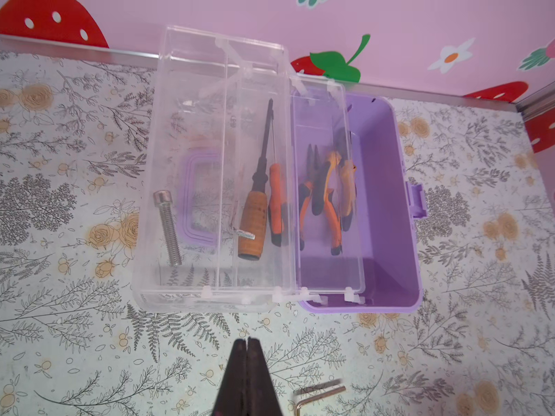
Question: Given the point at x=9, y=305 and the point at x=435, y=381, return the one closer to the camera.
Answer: point at x=9, y=305

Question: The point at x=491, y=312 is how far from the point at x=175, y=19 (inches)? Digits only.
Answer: 24.9

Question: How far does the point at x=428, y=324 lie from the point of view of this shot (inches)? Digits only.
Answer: 14.5

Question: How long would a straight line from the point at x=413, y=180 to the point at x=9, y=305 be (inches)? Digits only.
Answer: 23.1

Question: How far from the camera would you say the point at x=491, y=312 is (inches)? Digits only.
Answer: 16.0

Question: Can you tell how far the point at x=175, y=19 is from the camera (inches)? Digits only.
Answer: 12.9

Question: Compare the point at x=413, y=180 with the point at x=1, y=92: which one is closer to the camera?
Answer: point at x=1, y=92

